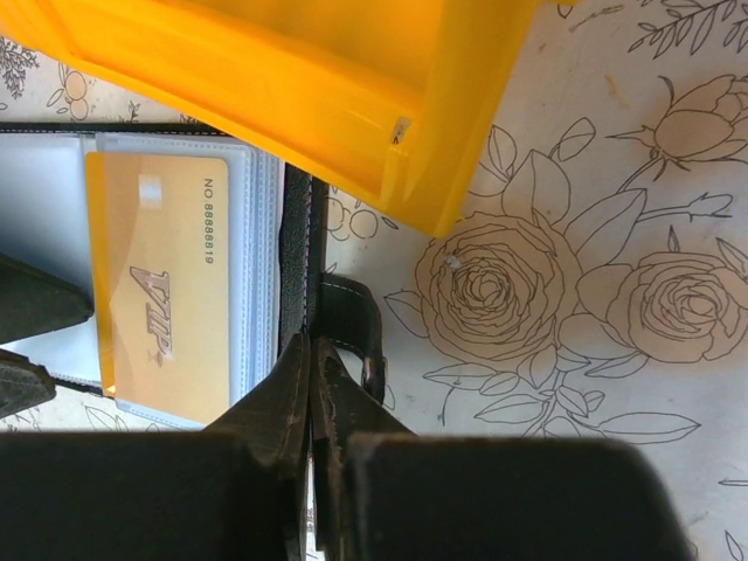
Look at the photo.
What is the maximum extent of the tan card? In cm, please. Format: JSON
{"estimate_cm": 8.6}
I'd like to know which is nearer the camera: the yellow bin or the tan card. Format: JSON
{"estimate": "yellow bin"}
